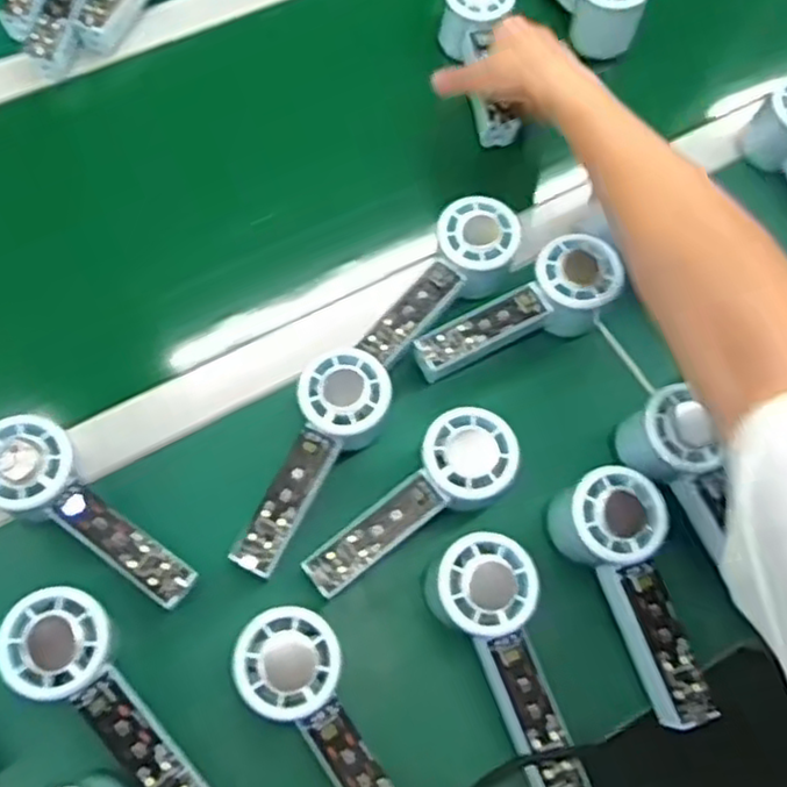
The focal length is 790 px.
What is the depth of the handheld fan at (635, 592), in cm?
47.7
